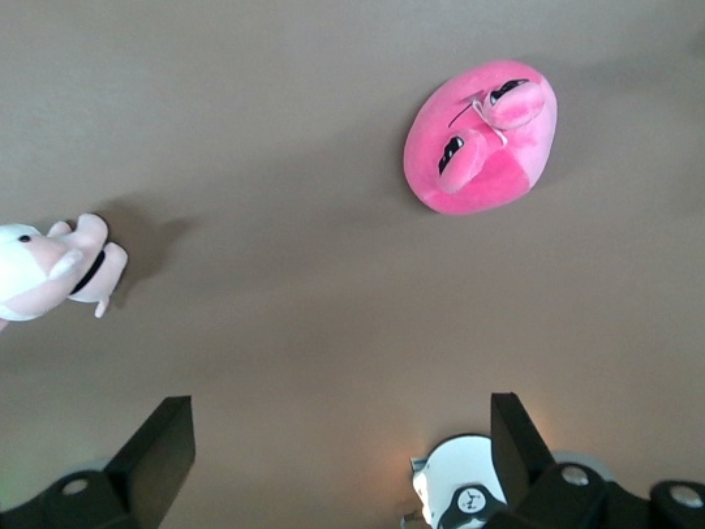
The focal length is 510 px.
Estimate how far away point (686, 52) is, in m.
0.602
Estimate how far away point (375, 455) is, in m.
0.814
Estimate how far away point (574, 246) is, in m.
0.685
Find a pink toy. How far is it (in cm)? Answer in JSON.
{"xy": [478, 143], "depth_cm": 46.6}
